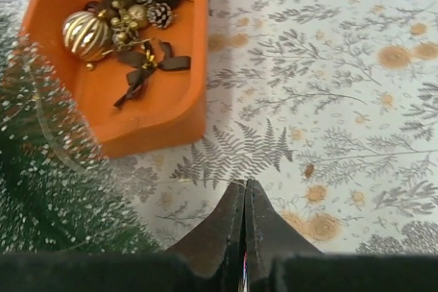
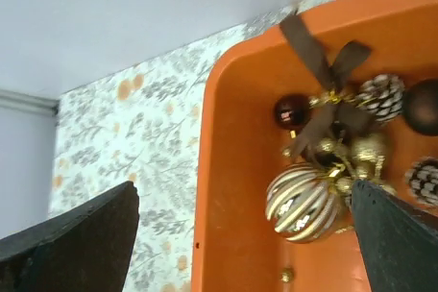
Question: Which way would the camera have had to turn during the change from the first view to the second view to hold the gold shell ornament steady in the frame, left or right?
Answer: right

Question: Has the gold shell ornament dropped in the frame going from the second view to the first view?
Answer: no

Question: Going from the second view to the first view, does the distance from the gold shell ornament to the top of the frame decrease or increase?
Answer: decrease

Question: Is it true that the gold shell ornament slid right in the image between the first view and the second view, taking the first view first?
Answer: yes

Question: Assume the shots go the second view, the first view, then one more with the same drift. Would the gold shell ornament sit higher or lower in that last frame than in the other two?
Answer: higher

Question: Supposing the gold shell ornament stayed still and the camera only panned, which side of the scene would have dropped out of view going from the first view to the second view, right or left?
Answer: right

